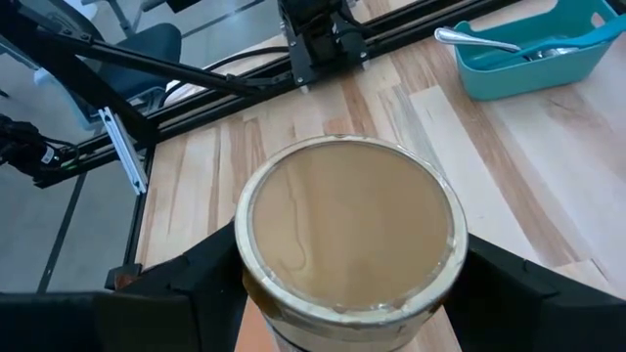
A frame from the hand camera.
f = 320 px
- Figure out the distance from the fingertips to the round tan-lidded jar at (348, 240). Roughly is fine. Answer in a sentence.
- That's about 1 inch.
